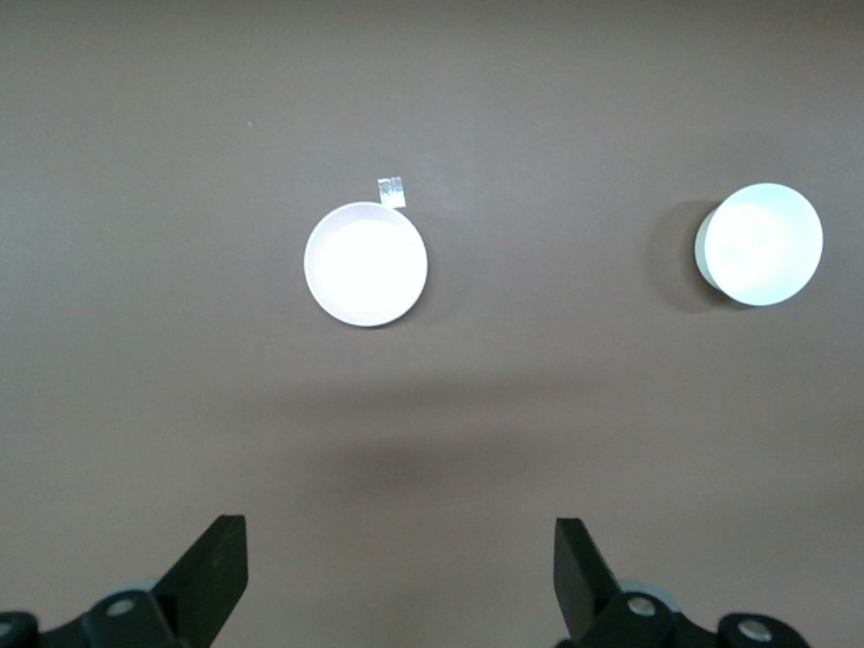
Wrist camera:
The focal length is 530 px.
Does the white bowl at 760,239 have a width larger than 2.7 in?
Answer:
yes
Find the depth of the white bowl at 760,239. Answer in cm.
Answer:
54.0
